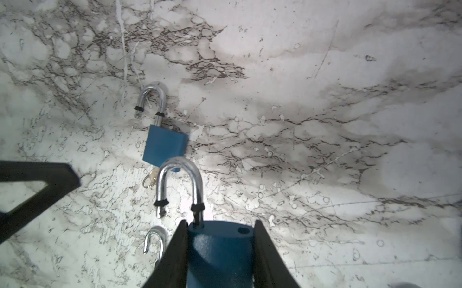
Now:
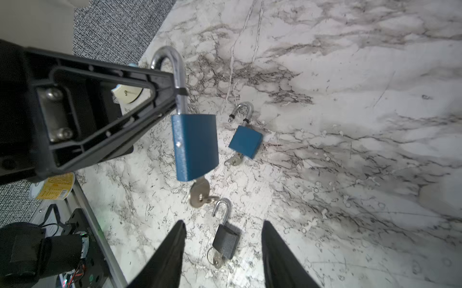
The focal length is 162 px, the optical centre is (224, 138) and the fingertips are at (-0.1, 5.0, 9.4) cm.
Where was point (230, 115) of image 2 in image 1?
[135, 106]
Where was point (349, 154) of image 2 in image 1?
[292, 145]
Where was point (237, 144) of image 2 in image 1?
[153, 155]
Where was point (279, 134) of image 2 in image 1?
[208, 127]
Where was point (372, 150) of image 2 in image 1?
[315, 136]
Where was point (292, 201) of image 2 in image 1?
[236, 213]
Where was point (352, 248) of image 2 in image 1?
[301, 251]
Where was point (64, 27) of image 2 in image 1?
out of view
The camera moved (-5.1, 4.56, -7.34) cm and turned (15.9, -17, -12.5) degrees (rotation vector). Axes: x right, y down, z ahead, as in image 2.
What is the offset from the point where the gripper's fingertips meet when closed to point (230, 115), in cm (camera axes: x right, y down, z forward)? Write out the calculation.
Same point in image 1: (135, 106)
Lens distortion: small
With the camera's turn undone = (135, 106) rotated by (-15.9, 17, 12.5) degrees = (195, 141)
Parallax in x = 195 - 230 = -35 px
Pixels from centre = 195 - 224 = -29 px
Depth = (focal length × move right - pixels from centre × move ahead) / parallax = (162 × (-5.1) - (-29) × (-7.34)) / (-35) = (-826.2 - 212.86) / (-35) = -1039.06 / (-35) = 29.7 cm
Right of the camera ≈ 1.1 cm
Down from the camera ≈ -4.0 cm
From the fingertips = (right, down, depth) - fingertips = (1.1, -4.0, 29.7) - (-0.1, 5.0, 9.4) = (1.2, -9.0, 20.3) cm
Between the fingers? no
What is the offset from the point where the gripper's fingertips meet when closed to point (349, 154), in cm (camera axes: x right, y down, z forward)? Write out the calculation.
Same point in image 1: (292, 145)
Lens distortion: small
With the camera's turn undone = (292, 145) rotated by (-15.9, 17, 12.5) degrees = (357, 224)
Parallax in y = 224 - 154 = 70 px
Pixels from centre = 224 - 138 = 86 px
Depth = (focal length × move down - pixels from centre × move ahead) / parallax = (162 × 4.56 - 86 × (-7.34)) / 70 = (738.72 - (-631.24)) / 70 = 1369.96 / 70 = 19.6 cm
Right of the camera = (x - centre x) × depth / focal length = (349 - 224) × 19.6 / 162 = 15.1 cm
Down from the camera = (y - centre y) × depth / focal length = (154 - 138) × 19.6 / 162 = 1.9 cm
From the fingertips = (right, down, depth) - fingertips = (15.1, 1.9, 19.6) - (-0.1, 5.0, 9.4) = (15.2, -3.1, 10.2) cm
Between the fingers? no
